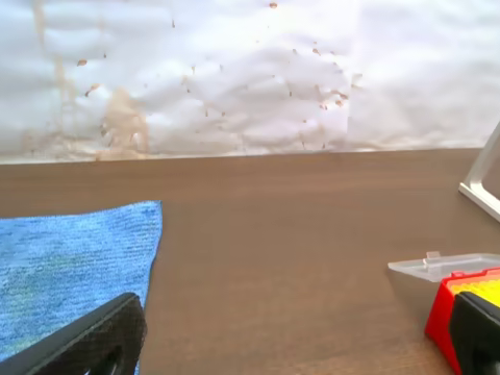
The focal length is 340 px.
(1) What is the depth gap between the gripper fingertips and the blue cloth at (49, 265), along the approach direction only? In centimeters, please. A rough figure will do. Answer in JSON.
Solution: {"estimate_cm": 19}
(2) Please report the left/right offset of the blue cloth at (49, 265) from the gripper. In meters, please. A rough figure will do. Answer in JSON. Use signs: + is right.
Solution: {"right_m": -0.26}
